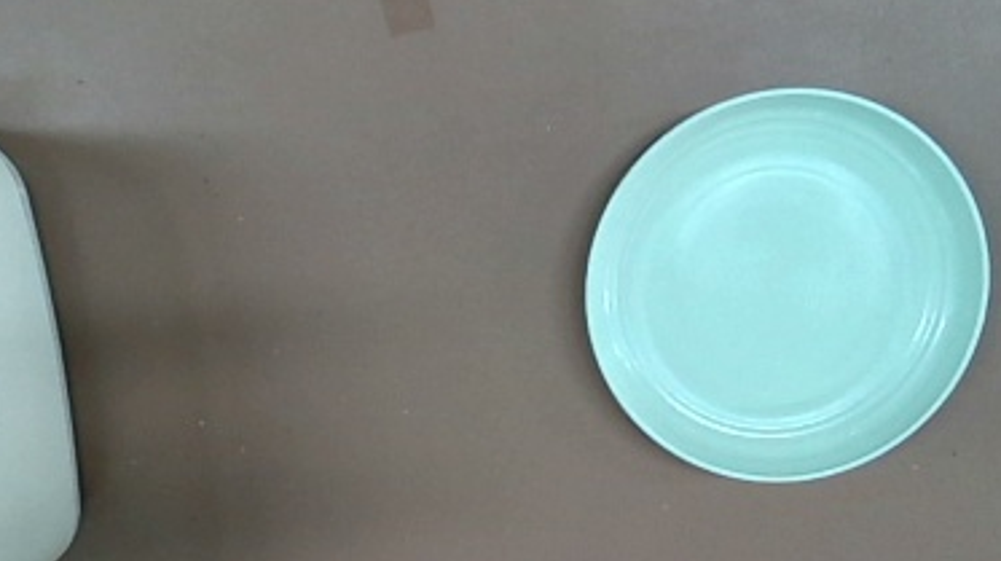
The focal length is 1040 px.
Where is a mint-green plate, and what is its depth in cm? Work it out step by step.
Position in the image: (790, 256)
Edge pixels: (589, 284), (986, 284)
Size in the image = 986 - 589 = 397 px
Actual size ≈ 19.8 cm
Depth = focal length * actual size / size in the image = 1040 * 19.8 / 397 = 51.9 cm
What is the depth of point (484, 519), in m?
0.579
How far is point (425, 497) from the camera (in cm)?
57.9
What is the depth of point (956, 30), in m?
0.507
